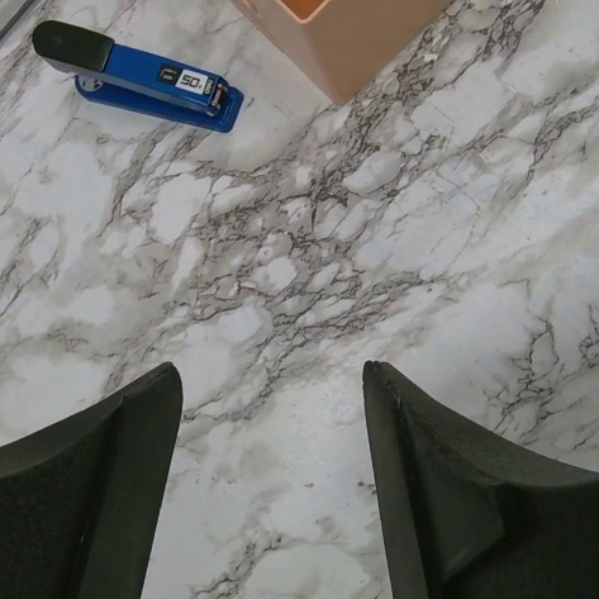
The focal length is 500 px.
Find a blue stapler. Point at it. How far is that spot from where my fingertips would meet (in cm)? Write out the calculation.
Where the fingertips would meet: pixel (271, 372), depth ≈ 14.9 cm
Blue stapler: pixel (120, 76), depth ≈ 34.0 cm
Ahead = object depth - fingertip depth = 34.0 - 14.9 = 19.1 cm
Right of the fingertips ≈ -11.4 cm
Down from the fingertips ≈ -18.0 cm
Total distance = √(ahead² + right² + down²) = √(19.1² + (-11.4)² + (-18.0)²) = 28.6 cm
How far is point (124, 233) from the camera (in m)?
0.38
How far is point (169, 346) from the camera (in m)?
0.36
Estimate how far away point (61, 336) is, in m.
0.39
